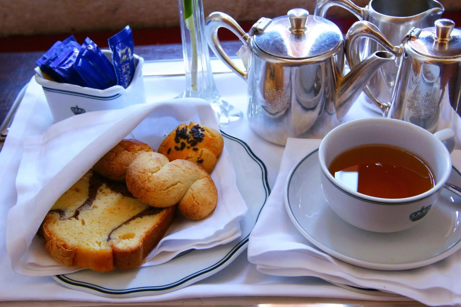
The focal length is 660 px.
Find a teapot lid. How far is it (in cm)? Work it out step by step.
Pixel: (297, 35)
Edge pixels: (253, 35), (342, 35)
Size in the image = 342 − 253 = 89 px
Real size ≈ 8.0 cm
Depth = focal length × real size ÷ size in the image = 660 × 8.0 ÷ 89 = 59.3 cm
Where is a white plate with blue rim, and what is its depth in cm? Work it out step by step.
Pixel: (192, 258)
Edge pixels: (109, 297), (267, 181)
Size in the image = √((267 − 109)² + (297 − 181)²) = 196 px
Real size ≈ 15.8 cm
Depth = focal length × real size ÷ size in the image = 660 × 15.8 ÷ 196 = 53.2 cm
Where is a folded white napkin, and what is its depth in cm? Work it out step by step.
Pixel: (84, 152)
Edge pixels: (17, 191), (231, 165)
Size in the image = √((231 − 17)² + (191 − 165)²) = 216 px
Real size ≈ 19.0 cm
Depth = focal length × real size ÷ size in the image = 660 × 19.0 ÷ 216 = 58.1 cm
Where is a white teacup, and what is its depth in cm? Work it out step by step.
Pixel: (382, 206)
Edge pixels: (324, 193), (454, 147)
Size in the image = √((454 − 324)² + (193 − 147)²) = 138 px
Real size ≈ 11.0 cm
Depth = focal length × real size ÷ size in the image = 660 × 11.0 ÷ 138 = 52.6 cm
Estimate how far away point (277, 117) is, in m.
0.63
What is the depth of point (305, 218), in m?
0.55
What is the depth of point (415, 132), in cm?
54.5
